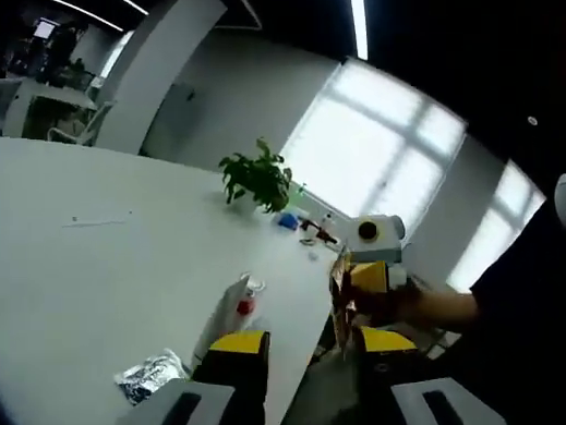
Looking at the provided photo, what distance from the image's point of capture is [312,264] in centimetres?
103.0

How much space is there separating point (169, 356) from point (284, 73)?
3.096 m

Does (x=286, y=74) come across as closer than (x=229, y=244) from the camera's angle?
No

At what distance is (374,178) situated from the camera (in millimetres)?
2377

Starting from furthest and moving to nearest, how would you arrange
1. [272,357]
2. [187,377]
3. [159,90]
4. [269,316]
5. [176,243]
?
[159,90] → [176,243] → [269,316] → [272,357] → [187,377]

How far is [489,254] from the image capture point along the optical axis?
1.877m

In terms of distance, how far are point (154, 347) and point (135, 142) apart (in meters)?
3.149

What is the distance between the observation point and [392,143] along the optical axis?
2301 mm

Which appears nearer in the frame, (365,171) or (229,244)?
(229,244)

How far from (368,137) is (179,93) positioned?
2.903 meters

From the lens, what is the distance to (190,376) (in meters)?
0.258

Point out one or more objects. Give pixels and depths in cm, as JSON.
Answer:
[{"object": "small red-capped bottle", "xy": [244, 303], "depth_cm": 31.0}, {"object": "potted green plant", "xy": [256, 178], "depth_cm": 106.3}, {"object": "crinkled silver sachet", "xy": [149, 376], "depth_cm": 22.2}, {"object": "white squeeze tube", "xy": [225, 311], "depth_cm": 25.0}]

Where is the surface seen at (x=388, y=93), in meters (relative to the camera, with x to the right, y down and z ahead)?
(1.207, -1.452, 2.282)

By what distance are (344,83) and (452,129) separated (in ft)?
4.660

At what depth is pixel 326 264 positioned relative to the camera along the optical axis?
3.752ft

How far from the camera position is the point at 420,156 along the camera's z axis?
7.213 ft

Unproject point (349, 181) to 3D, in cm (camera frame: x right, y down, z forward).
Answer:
(72.8, -34.9, 246.7)

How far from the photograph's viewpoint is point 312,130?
8.483ft
